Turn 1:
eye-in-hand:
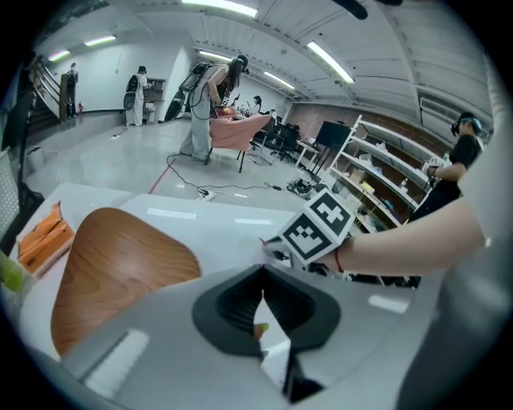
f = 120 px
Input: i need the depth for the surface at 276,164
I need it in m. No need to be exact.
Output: 2.8
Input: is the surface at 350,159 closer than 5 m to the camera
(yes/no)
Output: Yes
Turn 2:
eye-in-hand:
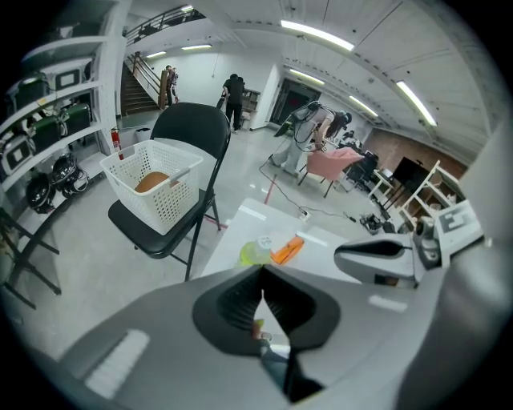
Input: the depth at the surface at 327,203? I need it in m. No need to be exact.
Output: 1.7
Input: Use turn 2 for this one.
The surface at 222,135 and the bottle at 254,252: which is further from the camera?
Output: surface at 222,135
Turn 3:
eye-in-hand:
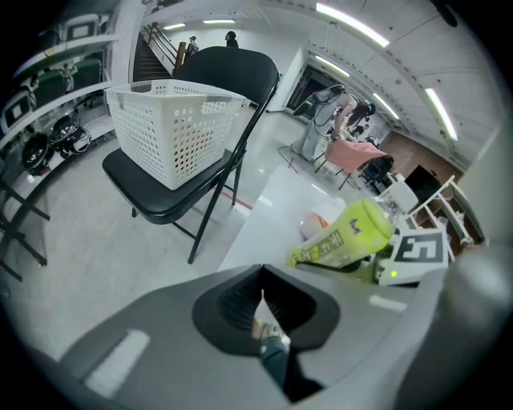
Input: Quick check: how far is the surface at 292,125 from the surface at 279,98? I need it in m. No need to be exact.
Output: 1.2
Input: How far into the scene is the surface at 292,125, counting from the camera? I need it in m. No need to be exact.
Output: 3.3
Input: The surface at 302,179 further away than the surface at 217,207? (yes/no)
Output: No
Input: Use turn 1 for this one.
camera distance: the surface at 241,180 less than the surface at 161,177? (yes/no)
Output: No
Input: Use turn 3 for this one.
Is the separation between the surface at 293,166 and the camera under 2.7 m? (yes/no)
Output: Yes
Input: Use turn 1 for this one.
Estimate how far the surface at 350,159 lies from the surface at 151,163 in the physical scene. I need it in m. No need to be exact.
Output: 3.8
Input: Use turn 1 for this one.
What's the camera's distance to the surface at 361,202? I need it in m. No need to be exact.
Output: 1.7
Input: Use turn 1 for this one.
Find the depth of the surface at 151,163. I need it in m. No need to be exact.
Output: 1.1
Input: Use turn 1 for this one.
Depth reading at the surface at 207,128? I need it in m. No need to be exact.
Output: 1.3
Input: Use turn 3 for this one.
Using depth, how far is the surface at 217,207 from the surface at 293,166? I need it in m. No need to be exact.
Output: 1.2
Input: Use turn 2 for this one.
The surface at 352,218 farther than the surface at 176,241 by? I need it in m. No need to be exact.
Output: 1.3
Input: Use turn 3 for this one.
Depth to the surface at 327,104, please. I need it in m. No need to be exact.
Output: 1.2
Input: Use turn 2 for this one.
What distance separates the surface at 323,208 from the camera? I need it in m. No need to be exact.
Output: 1.6
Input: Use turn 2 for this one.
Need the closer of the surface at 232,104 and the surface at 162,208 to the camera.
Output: surface at 162,208
